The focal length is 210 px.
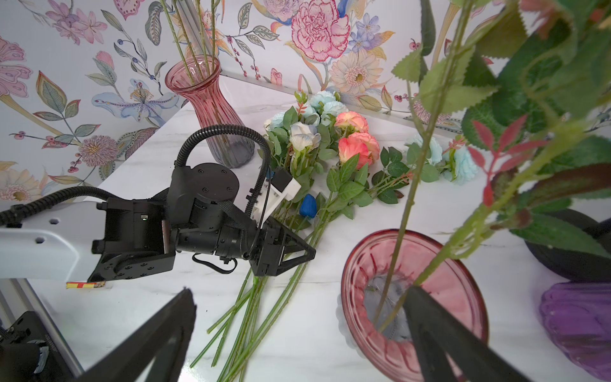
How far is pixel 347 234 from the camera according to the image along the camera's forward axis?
1.327 feet

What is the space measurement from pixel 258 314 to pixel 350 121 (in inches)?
15.29

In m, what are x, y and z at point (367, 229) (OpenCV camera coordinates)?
(0.130, 0.081, 0.403)

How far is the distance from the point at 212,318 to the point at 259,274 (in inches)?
6.03

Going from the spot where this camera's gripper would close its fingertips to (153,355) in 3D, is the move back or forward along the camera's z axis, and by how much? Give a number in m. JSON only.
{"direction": "back", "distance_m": 0.025}

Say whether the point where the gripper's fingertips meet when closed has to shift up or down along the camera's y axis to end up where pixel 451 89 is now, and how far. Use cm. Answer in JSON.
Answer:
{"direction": "up", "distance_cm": 10.3}

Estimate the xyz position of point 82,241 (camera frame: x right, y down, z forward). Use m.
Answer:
(-0.198, 0.050, 0.196)

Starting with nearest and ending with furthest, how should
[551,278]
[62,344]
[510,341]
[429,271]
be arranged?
[429,271], [510,341], [551,278], [62,344]

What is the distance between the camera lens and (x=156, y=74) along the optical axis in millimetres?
674

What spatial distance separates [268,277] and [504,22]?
0.398 meters

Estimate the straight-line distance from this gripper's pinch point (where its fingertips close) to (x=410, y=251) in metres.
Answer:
0.131

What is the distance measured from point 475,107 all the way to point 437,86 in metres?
0.026

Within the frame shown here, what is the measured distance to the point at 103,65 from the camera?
560 millimetres

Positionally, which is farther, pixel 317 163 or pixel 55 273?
pixel 317 163

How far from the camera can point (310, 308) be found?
0.351m

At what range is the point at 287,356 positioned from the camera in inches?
12.75

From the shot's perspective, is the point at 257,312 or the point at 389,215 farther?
the point at 389,215

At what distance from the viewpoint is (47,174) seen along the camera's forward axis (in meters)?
0.541

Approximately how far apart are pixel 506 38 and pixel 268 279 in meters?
0.394

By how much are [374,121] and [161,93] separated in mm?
678

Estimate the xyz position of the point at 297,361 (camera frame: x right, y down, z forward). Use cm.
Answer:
(-0.2, 24.8, 31.8)

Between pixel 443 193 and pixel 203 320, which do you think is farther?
pixel 443 193

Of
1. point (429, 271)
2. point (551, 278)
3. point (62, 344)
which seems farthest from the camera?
point (62, 344)

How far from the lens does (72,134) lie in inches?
21.89

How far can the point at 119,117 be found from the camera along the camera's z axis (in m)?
0.630

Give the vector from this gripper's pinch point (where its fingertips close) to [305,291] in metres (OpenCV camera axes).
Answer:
(0.012, 0.122, 0.270)

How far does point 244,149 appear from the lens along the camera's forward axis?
0.514 m
